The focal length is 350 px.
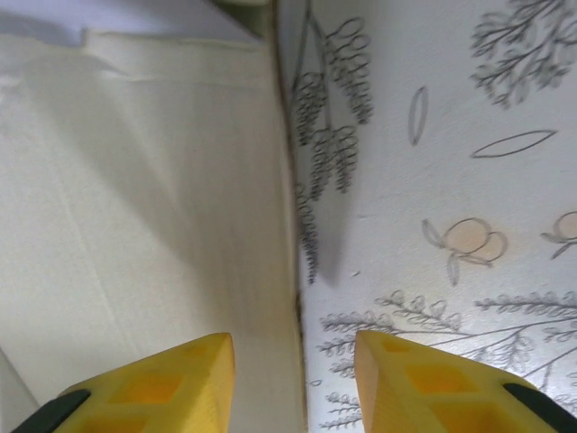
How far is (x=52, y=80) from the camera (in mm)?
81

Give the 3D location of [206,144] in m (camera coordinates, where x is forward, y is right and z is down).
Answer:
(0.081, -0.019, -0.016)

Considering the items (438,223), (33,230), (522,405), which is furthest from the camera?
(33,230)

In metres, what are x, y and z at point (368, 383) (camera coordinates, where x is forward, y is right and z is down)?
(0.083, 0.018, 0.040)

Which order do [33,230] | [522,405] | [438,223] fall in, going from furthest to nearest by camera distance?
[33,230]
[438,223]
[522,405]

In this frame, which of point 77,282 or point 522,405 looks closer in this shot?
point 522,405

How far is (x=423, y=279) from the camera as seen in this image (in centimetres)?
8.6

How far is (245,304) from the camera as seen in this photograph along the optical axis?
0.339ft

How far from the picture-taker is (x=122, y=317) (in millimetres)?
119

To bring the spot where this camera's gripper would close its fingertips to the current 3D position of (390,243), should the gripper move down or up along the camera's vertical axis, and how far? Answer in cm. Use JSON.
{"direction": "up", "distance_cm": 2.9}

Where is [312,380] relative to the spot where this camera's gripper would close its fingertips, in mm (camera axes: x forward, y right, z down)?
(21, 6, 18)

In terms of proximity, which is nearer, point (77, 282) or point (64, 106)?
point (64, 106)

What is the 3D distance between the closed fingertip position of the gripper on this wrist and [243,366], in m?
0.034

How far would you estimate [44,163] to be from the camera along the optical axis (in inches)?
3.68

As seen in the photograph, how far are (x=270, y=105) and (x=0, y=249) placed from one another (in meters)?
0.107

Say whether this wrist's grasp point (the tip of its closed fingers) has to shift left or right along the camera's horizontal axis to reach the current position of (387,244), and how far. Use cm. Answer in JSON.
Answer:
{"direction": "right", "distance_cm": 2.2}

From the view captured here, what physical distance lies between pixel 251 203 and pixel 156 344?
0.232 feet

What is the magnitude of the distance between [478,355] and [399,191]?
0.177 ft

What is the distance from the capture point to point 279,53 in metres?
0.068

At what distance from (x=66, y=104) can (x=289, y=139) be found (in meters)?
0.055

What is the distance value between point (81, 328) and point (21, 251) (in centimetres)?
3.5

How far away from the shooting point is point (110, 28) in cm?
7.2

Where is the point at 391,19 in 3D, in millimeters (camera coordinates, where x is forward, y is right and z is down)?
(61, 18, -35)

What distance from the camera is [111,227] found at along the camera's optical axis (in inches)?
3.93

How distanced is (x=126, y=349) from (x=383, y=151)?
115 mm

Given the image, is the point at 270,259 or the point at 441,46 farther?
the point at 270,259

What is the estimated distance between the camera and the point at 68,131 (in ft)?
0.285
